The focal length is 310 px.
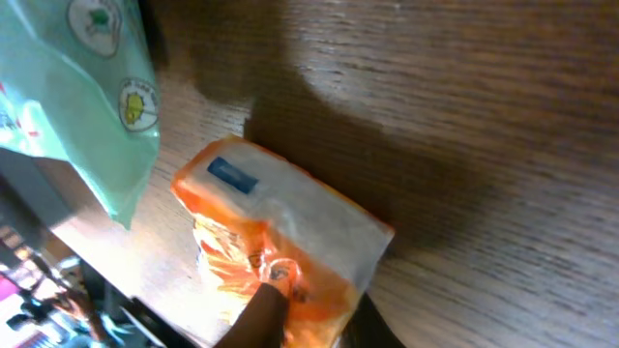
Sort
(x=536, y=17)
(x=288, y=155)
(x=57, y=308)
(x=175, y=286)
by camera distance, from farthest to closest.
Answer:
(x=57, y=308) > (x=175, y=286) > (x=288, y=155) > (x=536, y=17)

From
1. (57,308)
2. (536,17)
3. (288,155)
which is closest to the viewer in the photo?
(536,17)

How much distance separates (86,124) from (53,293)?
2.285m

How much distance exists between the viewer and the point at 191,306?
0.262m

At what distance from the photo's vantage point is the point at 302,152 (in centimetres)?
7.8

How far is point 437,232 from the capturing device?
0.224 feet

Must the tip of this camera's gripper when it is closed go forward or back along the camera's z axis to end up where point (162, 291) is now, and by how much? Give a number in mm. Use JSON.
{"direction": "forward", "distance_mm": 204}

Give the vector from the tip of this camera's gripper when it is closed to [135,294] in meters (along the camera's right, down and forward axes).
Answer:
(-0.236, 0.134, 0.336)

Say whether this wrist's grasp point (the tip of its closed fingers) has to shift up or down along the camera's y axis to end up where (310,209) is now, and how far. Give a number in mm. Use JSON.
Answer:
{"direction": "up", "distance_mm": 26}

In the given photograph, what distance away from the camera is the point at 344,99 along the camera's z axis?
6.3 cm

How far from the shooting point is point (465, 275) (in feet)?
0.231

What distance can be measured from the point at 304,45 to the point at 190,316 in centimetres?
29.6

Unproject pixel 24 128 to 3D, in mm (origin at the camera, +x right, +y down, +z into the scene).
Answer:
(-57, -9, 63)

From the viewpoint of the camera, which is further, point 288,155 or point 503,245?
point 288,155

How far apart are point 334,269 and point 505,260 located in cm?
3.4

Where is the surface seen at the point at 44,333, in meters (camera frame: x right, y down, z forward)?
(-1.508, 0.924, 1.794)

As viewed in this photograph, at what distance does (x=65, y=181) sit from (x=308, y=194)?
0.938 feet

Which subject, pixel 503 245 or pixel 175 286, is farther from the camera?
pixel 175 286

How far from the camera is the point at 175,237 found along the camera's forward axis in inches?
7.00

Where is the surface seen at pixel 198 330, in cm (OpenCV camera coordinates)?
(-10.6, 15.5, 30.6)

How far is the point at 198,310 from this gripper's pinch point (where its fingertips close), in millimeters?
196

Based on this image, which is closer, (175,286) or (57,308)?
(175,286)

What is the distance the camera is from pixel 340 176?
0.076 meters

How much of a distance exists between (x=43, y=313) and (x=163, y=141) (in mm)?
2314

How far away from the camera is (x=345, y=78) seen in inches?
2.37

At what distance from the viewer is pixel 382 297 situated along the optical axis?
0.094 meters

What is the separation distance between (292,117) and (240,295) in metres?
0.054
